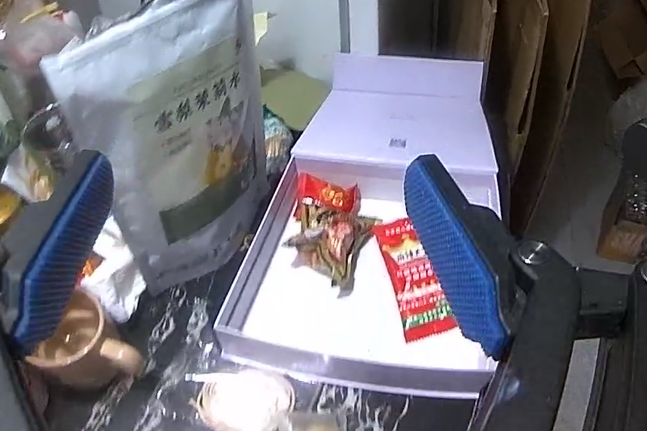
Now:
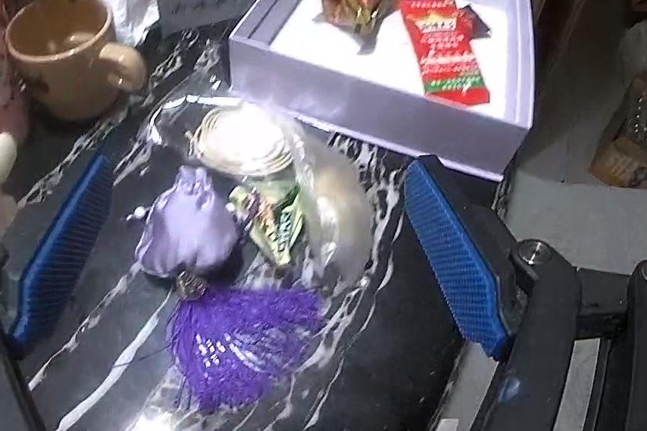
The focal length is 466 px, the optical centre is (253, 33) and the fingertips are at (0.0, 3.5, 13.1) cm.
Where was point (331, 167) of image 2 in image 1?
out of view
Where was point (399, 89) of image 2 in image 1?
[372, 361]
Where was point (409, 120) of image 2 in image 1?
[388, 373]
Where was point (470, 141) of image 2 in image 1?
[444, 382]
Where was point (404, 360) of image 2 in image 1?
out of view
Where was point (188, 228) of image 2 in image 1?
out of view
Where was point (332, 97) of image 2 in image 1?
[314, 363]
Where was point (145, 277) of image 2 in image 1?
out of view
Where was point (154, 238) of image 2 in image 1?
out of view
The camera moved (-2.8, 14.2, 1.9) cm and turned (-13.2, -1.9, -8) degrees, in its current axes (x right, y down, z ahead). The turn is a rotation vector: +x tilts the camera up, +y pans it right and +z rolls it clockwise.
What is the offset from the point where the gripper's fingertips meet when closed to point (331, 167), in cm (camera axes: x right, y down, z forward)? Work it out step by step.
In image 1: out of view, so can't triangulate
Depth ≈ 26.8 cm
Right of the camera ≈ 4.6 cm
Down from the camera ≈ 8.0 cm
From the fingertips = (right, down, depth) − fingertips = (4.6, 8.0, 26.8) − (0.0, 3.5, 13.1) = (4.6, 4.5, 13.7) cm
Is that point where the fingertips would close? no
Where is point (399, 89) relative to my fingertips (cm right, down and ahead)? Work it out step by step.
In image 1: (372, 361)
Lens distortion: too large to triangulate
Depth ≈ 28.9 cm
Right of the camera ≈ 9.4 cm
Down from the camera ≈ 3.6 cm
From the fingertips = (right, down, depth) − fingertips = (9.4, 3.6, 28.9) − (0.0, 3.5, 13.1) = (9.4, 0.1, 15.8) cm
Is that point where the fingertips would close? no
